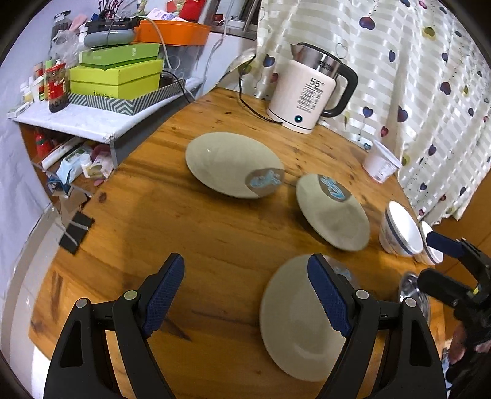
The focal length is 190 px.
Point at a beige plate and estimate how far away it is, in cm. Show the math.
Location: (232, 164)
Endpoints: (186, 148), (283, 181)
Apparent size = √((283 - 186)² + (181 - 148)²) = 102 px
Real size ≈ 14.6 cm
Distance = focal length · real size / apparent size = 190 · 14.6 / 102 = 27.2 cm
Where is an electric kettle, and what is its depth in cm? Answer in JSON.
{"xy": [306, 86], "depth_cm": 36.8}
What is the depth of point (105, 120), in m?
0.28
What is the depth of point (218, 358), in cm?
12.5
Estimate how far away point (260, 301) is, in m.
0.17
